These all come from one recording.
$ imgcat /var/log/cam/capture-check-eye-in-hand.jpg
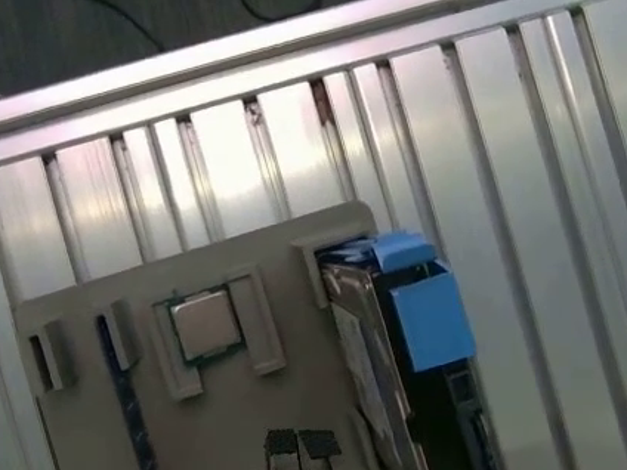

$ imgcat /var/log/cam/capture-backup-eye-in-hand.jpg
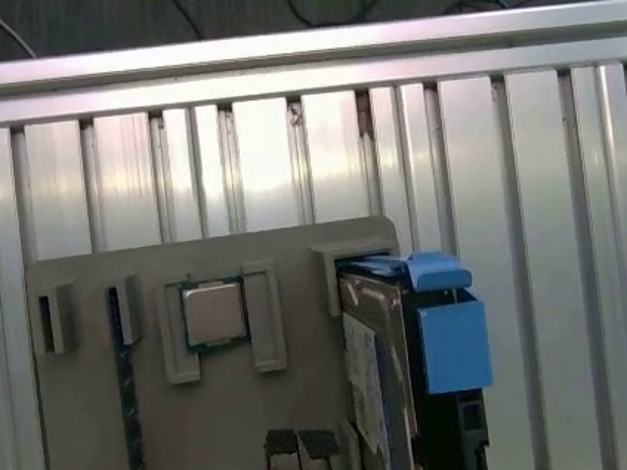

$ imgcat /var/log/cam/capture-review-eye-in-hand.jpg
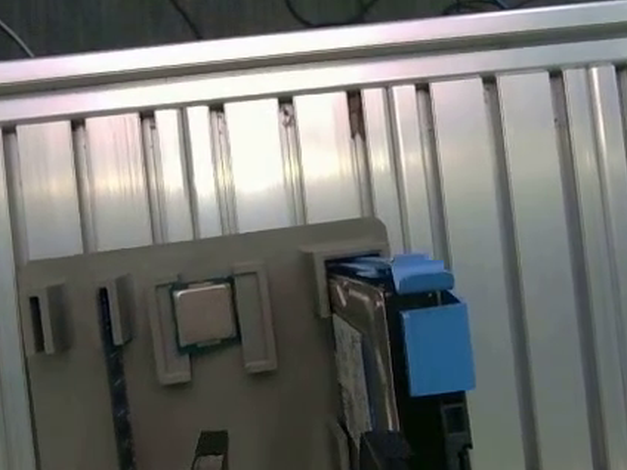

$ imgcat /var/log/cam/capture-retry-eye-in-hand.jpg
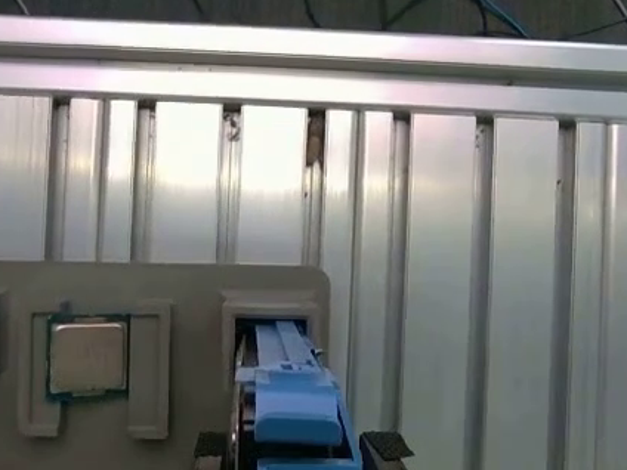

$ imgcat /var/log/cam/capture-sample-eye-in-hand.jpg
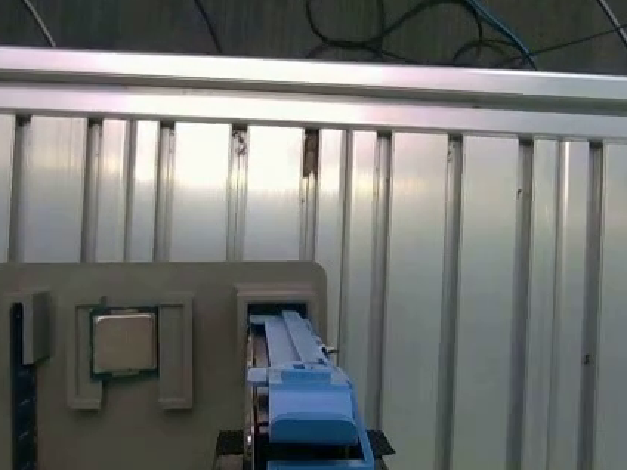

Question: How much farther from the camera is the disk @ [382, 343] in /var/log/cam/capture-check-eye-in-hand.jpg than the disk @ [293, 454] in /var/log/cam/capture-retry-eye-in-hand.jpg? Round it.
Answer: 3 inches

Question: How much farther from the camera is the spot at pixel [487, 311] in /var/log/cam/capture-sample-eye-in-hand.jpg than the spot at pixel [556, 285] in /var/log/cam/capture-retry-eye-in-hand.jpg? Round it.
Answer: 2 inches

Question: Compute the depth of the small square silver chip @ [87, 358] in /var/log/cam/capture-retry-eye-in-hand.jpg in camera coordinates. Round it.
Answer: About 10 inches

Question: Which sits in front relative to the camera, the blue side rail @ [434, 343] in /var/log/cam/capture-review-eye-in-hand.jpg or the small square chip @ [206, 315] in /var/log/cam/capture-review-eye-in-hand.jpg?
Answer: The blue side rail

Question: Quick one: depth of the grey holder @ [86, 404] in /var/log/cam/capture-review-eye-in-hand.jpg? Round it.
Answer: About 12 inches

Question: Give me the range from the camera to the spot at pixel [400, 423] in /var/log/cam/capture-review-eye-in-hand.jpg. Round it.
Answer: About 7 inches

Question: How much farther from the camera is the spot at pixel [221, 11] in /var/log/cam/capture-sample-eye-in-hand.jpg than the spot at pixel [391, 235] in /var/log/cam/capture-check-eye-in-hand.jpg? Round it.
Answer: 38 inches

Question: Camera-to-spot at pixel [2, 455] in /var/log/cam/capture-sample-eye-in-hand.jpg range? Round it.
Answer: About 12 inches

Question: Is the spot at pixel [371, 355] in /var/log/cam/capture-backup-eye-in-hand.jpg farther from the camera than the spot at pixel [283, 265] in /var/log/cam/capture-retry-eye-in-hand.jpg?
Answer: No

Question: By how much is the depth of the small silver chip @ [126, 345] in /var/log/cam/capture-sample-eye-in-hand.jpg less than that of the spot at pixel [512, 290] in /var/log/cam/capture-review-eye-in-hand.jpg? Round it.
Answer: 2 inches

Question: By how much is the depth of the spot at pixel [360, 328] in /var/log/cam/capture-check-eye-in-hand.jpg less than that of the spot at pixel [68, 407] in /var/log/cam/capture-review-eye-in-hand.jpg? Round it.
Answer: 3 inches

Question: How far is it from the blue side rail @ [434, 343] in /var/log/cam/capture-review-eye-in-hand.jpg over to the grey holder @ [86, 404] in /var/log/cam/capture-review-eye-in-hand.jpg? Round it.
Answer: About 9 inches

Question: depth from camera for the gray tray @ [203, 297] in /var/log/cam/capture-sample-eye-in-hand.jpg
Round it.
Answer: About 12 inches

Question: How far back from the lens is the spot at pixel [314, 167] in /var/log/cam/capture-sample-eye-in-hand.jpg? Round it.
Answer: About 13 inches

